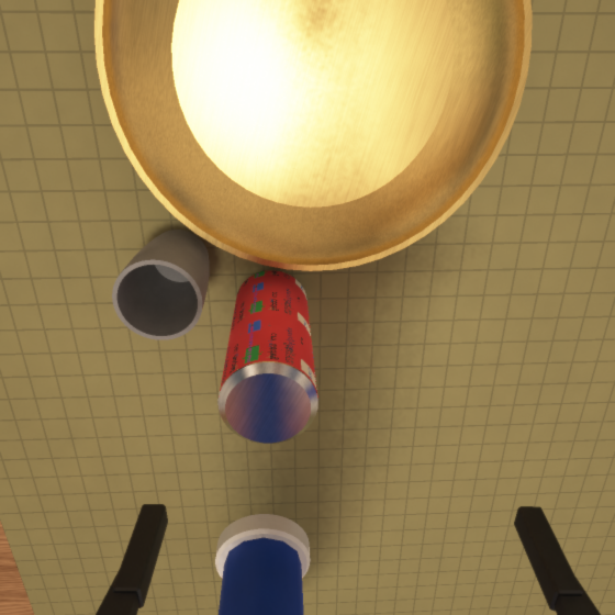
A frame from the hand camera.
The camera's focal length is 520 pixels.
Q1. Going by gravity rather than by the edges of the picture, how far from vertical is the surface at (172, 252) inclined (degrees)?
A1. roughly 2°

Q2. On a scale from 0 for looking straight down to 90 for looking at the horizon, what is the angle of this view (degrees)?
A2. roughly 26°

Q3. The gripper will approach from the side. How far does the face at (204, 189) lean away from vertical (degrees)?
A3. roughly 62°

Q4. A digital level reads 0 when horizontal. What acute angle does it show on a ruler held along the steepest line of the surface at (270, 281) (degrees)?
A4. roughly 90°

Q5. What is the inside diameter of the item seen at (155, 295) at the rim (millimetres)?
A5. roughly 47 millimetres

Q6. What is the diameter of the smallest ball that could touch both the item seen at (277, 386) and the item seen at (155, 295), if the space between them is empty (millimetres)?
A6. roughly 22 millimetres

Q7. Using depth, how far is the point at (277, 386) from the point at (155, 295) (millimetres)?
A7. roughly 134 millimetres

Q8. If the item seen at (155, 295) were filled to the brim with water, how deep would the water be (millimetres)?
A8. roughly 72 millimetres

